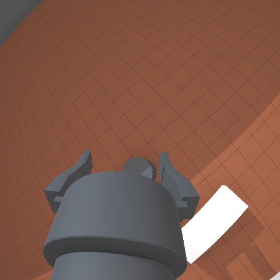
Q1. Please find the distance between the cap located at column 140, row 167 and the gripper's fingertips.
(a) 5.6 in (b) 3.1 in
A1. b

